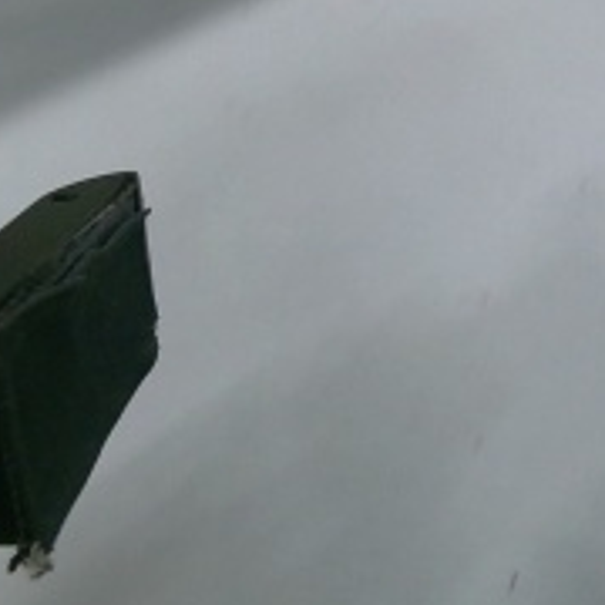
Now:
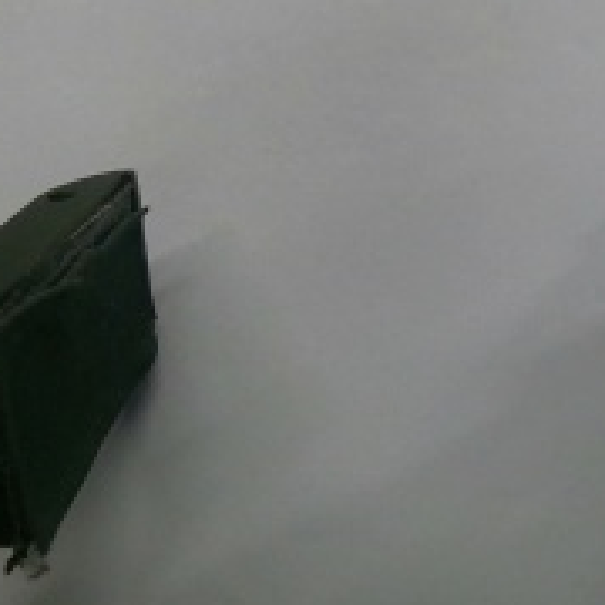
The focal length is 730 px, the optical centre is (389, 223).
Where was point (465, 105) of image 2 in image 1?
[249, 428]
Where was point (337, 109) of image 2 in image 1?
[133, 442]
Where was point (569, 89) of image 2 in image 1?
[344, 402]
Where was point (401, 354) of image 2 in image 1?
out of view
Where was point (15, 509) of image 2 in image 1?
on the gripper
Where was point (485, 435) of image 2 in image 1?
out of view
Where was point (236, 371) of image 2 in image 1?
out of view
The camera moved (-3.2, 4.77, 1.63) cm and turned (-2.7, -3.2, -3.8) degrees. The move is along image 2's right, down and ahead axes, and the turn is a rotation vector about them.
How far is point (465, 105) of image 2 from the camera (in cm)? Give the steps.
Match in image 1: (249, 428)
Lens distortion: small
With the camera's turn undone = (249, 428) rotated by (2.7, 3.2, 3.8) degrees = (280, 381)
Parallax in y = 381 - 105 = 276 px
Pixels from centre = 381 - 223 = 158 px
Depth = (focal length · move down - pixels from centre · move ahead) / parallax = (730 · 4.77 - 158 · 1.63) / 276 = (3482.1 - 257.54) / 276 = 3224.56 / 276 = 11.7 cm
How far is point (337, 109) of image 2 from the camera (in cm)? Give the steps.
Match in image 1: (133, 442)
Lens distortion: small
With the camera's turn undone = (133, 442) rotated by (2.7, 3.2, 3.8) degrees = (168, 386)
Parallax in y = 386 - 109 = 277 px
Pixels from centre = 386 - 223 = 163 px
Depth = (focal length · move down - pixels from centre · move ahead) / parallax = (730 · 4.77 - 163 · 1.63) / 277 = (3482.1 - 265.69) / 277 = 3216.41 / 277 = 11.6 cm
